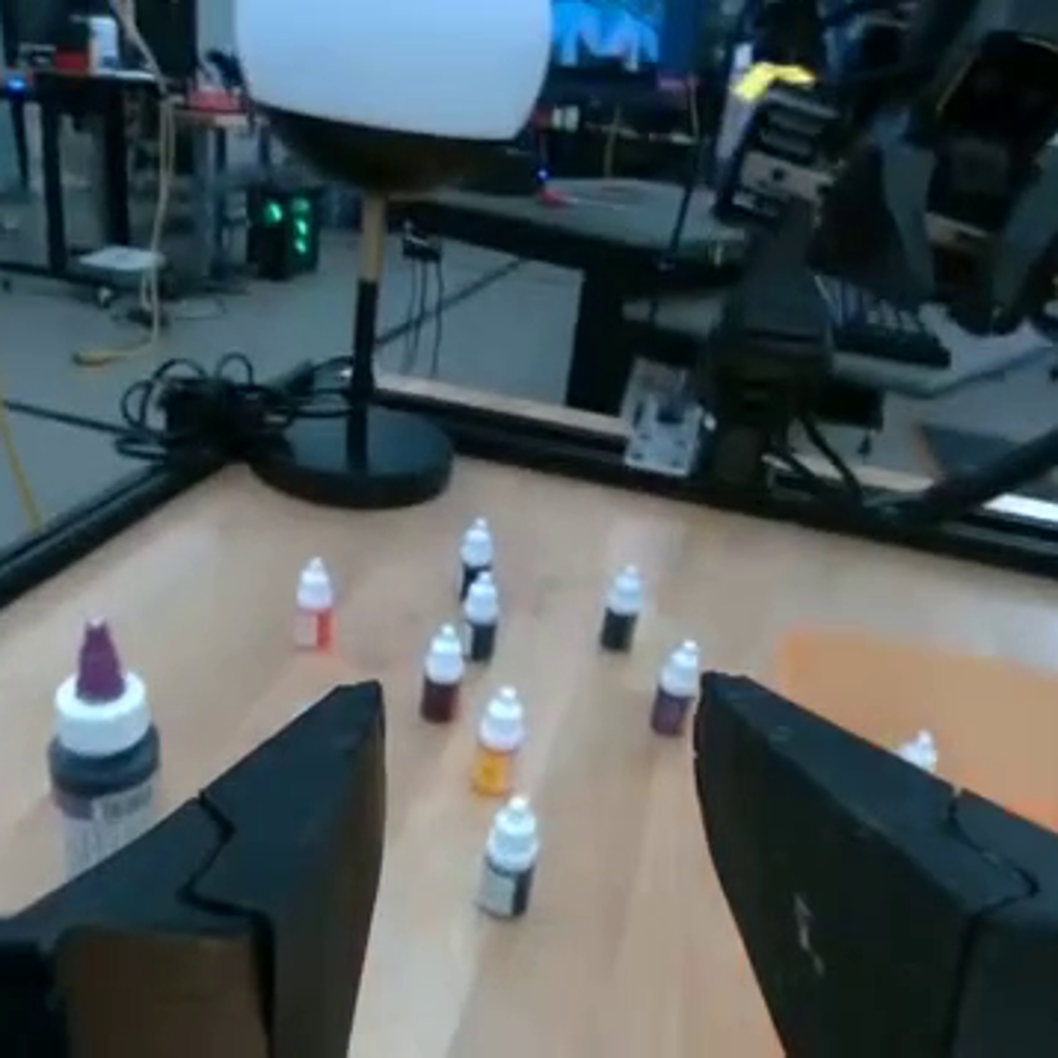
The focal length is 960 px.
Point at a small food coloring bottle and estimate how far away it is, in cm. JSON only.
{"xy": [505, 727], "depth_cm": 41.0}
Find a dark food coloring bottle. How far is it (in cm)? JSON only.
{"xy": [629, 588], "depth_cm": 52.8}
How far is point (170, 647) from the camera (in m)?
0.498
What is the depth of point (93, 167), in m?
4.489
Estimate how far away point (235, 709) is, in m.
0.457
